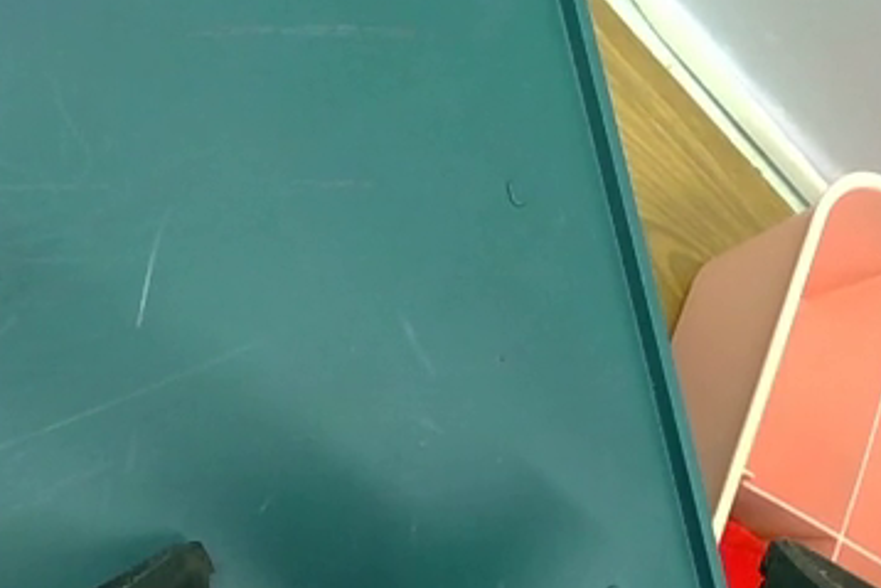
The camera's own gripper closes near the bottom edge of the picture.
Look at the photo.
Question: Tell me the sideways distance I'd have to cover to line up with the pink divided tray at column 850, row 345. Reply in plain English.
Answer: The arm's lateral step to align the jaws with the pink divided tray at column 850, row 345 is 13.6 centimeters right.

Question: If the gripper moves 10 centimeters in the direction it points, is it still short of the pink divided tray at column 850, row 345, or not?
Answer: Yep

